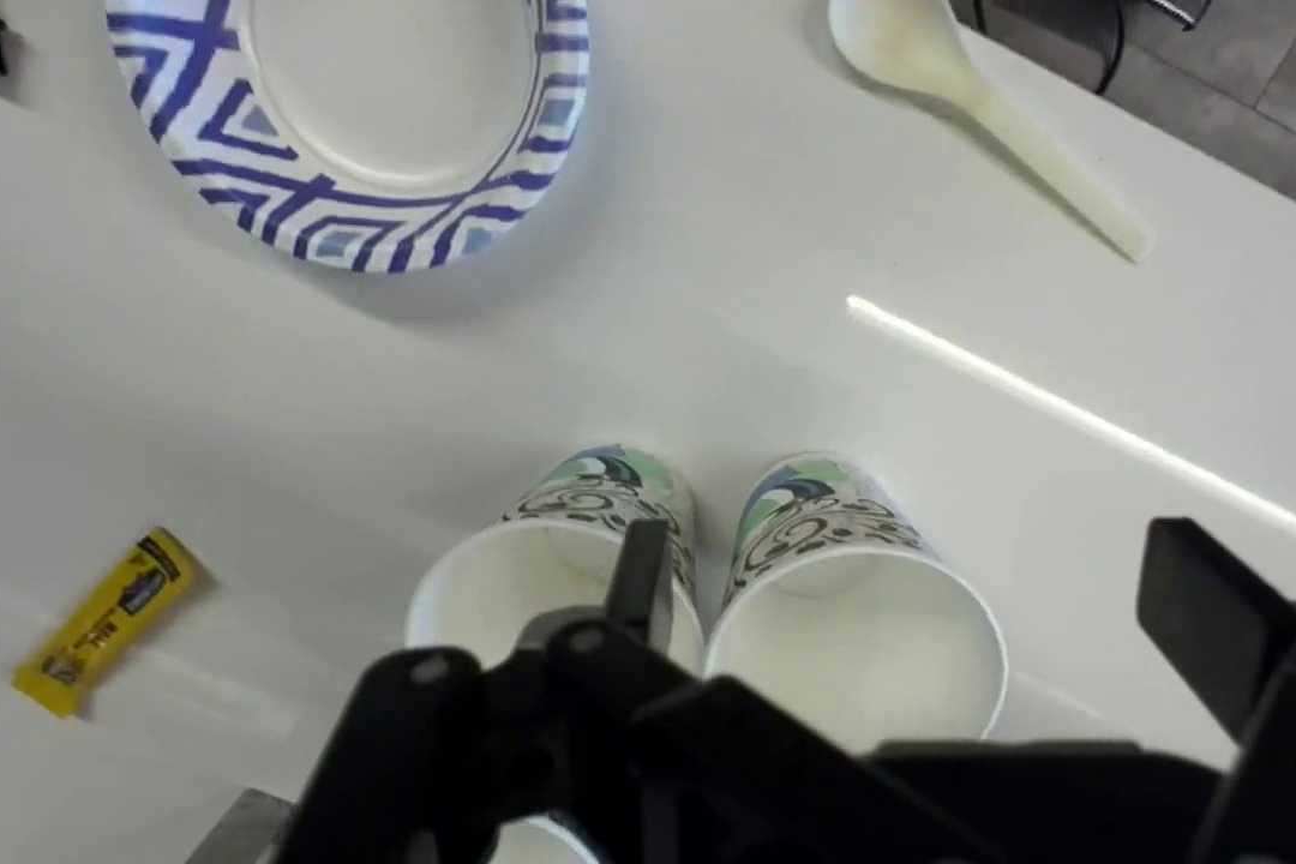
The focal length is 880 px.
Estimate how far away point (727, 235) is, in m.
0.323
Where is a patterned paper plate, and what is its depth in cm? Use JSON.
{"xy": [387, 96], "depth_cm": 30.8}
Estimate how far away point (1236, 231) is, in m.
0.318
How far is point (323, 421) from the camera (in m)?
0.350
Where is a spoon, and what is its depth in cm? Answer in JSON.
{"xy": [999, 114], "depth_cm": 30.3}
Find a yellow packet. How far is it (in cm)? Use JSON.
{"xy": [108, 623], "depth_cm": 37.3}
